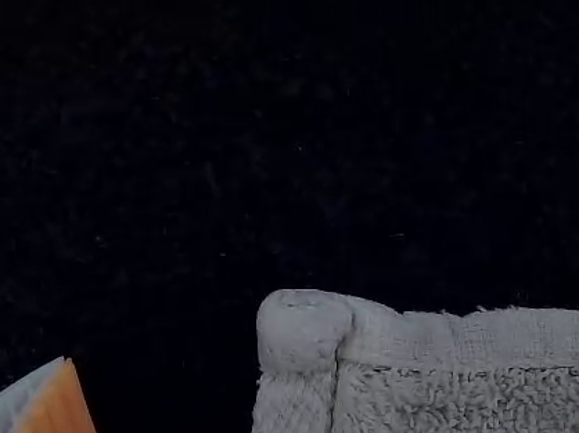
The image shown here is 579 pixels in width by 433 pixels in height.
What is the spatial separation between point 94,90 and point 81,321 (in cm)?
3.9

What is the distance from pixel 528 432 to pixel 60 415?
73 millimetres

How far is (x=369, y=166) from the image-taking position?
0.402 feet

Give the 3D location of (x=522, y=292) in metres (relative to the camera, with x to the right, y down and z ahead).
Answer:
(0.037, 0.012, 0.118)

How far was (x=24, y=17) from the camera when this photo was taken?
129mm

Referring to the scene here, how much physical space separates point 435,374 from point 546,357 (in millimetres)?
19

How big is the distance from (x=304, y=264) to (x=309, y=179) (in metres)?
0.014

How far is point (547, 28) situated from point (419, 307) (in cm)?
5.8

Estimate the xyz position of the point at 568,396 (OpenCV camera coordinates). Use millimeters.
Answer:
(45, 29, 114)

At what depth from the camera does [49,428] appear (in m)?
0.102

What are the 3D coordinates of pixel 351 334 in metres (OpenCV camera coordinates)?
(0.009, 0.018, 0.115)

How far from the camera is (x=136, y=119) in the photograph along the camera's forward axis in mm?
124

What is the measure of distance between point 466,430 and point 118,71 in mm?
83

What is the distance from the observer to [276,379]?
114mm

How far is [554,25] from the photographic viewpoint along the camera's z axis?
131 mm

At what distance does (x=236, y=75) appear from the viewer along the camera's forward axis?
4.96 inches

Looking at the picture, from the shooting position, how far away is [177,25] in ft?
0.421

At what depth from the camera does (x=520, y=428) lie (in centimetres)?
11.3
